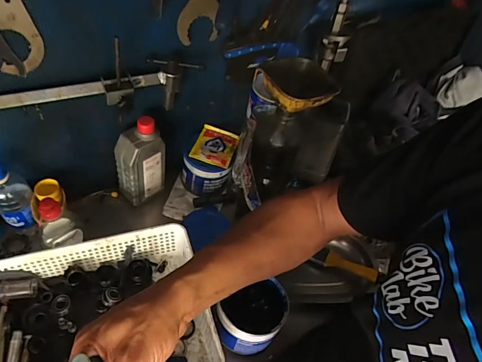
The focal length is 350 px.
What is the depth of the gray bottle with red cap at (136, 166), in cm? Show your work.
Edge pixels: (138, 118), (149, 197)
Actual size ≈ 15.1 cm
Size in pixels = √((149 - 138)² + (197 - 118)²) = 80 px
Depth = focal length × actual size / size in pixels = 350 × 15.1 / 80 = 66.1 cm
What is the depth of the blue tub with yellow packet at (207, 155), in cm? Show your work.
Edge pixels: (217, 127), (198, 195)
Actual size ≈ 14.7 cm
Size in pixels = √((217 - 198)² + (195 - 127)²) = 71 px
Depth = focal length × actual size / size in pixels = 350 × 14.7 / 71 = 72.5 cm
